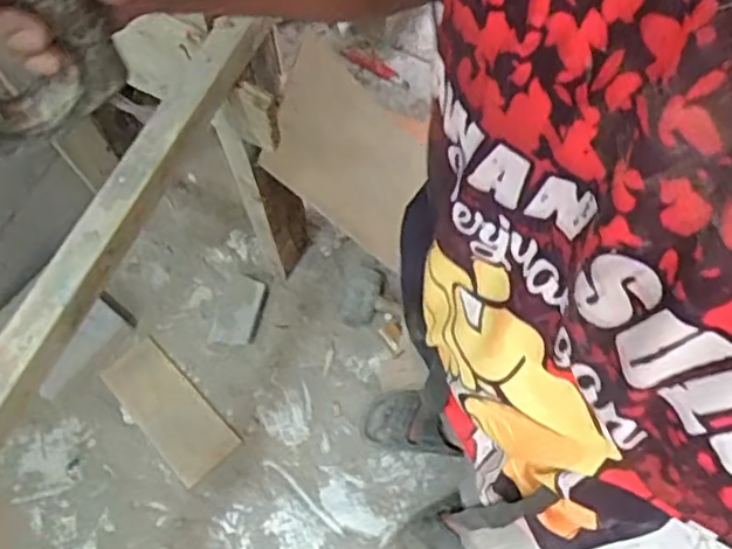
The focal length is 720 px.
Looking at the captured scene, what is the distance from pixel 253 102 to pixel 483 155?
0.48 m

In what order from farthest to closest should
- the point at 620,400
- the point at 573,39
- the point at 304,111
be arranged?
the point at 304,111
the point at 620,400
the point at 573,39

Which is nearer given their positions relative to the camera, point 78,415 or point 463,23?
point 463,23

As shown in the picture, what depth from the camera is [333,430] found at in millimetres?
1335

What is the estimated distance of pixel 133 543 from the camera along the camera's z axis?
1.27 m

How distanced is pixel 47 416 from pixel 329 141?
2.460 ft

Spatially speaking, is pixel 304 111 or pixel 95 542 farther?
pixel 95 542

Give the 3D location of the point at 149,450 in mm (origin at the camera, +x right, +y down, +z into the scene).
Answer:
(-394, 320, 1307)

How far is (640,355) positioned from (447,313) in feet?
0.65

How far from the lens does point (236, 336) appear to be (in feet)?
4.41

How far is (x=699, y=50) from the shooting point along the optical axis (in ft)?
0.63

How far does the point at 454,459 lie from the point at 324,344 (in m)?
0.33

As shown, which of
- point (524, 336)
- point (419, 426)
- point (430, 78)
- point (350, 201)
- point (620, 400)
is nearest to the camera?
point (620, 400)

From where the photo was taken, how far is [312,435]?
1.33m

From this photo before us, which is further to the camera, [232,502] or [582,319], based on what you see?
[232,502]

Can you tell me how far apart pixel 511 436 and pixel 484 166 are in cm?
21.6

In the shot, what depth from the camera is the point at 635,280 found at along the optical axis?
0.25 meters

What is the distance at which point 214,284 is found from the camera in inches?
55.52

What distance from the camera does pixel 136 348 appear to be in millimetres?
1377

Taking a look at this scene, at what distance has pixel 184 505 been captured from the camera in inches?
50.52

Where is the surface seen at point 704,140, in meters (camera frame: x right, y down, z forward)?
(0.097, -0.038, 0.206)

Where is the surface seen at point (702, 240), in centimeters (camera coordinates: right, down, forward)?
(10.1, -1.0, 21.6)

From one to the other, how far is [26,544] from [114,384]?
0.31 metres
